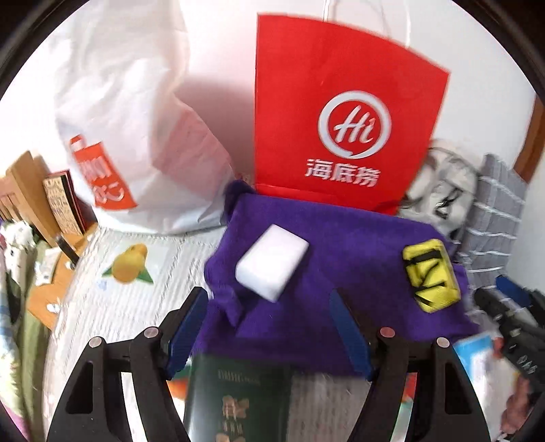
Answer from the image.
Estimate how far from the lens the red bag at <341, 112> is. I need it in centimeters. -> The camera is 18.7 cm from the red bag at <341, 112>.
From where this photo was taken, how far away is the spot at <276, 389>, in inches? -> Approximately 4.8 in.
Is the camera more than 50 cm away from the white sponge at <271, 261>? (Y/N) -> N
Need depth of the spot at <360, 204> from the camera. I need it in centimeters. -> It's about 28.1 cm away.
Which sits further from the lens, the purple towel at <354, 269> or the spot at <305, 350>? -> The purple towel at <354, 269> is further.
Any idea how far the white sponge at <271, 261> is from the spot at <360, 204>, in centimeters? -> Best guess: 16.2 cm.
